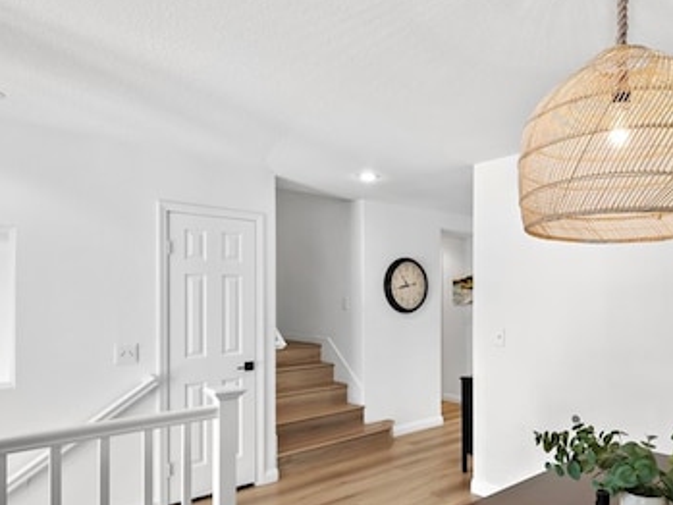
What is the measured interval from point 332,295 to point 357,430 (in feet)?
4.44

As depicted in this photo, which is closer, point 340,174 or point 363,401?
point 340,174

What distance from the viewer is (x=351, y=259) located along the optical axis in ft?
16.9

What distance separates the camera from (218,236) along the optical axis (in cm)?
395

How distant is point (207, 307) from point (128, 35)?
2.03m

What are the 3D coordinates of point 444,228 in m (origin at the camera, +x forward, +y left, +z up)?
(5.77, -1.21, 0.25)

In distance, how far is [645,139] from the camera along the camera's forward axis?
40.5 inches

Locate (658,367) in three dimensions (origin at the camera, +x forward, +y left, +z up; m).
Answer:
(2.44, -1.66, -0.59)

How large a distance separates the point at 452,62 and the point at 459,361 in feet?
18.2

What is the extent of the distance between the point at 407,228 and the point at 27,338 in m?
3.25

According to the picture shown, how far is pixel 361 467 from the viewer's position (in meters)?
4.16

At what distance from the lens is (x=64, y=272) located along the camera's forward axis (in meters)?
3.42

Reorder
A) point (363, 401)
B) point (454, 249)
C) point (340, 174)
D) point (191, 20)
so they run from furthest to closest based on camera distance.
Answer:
1. point (454, 249)
2. point (363, 401)
3. point (340, 174)
4. point (191, 20)

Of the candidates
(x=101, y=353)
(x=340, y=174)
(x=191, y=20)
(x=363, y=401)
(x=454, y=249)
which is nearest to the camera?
(x=191, y=20)

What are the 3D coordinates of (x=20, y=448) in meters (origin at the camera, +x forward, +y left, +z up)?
(2.04, 1.06, -0.69)

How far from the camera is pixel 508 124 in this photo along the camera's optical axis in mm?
2823

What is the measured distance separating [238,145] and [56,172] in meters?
0.99

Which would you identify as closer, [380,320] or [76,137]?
[76,137]

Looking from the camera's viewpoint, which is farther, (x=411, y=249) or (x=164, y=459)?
(x=411, y=249)

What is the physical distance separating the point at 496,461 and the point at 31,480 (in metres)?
2.72

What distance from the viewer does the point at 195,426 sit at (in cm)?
392

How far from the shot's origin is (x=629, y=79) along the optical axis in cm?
109

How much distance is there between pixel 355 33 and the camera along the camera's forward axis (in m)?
2.04
